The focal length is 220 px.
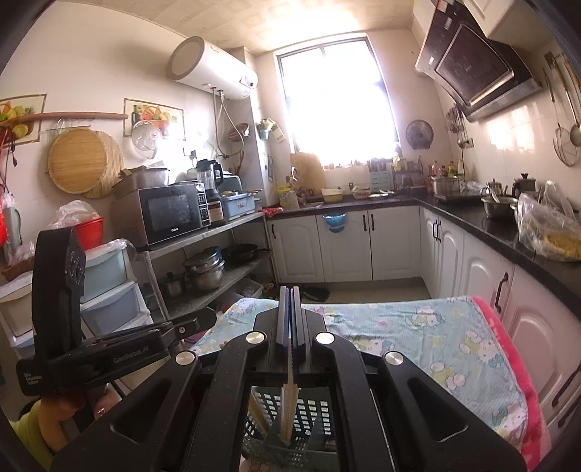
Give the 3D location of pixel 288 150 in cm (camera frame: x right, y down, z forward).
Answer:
(-0.3, -95.3, 225.8)

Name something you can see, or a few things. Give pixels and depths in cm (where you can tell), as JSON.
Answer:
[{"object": "chopstick", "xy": [288, 410]}, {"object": "dark slotted basket", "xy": [308, 414], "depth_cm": 22.7}, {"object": "cloth-covered table", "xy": [435, 341], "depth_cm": 38.1}]

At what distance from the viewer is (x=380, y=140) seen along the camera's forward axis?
1.979m

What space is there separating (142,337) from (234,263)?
1618 mm

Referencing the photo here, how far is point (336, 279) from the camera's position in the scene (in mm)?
1856

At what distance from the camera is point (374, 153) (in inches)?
79.87

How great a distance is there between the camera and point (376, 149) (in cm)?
201.1

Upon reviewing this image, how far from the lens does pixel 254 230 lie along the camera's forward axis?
1.955 meters

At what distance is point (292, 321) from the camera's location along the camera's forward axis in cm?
9.5

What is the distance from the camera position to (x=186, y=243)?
1.048m

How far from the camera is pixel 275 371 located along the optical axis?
0.217 feet

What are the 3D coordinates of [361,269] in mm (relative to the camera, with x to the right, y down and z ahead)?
(596, 246, 1753)

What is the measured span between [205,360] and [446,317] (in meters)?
0.595

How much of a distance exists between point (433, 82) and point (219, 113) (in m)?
2.182

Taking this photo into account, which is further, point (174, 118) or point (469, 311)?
point (174, 118)

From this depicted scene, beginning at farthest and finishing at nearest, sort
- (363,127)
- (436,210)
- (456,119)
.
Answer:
1. (363,127)
2. (456,119)
3. (436,210)

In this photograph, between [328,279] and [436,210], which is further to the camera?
[328,279]

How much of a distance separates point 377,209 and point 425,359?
4.544 feet
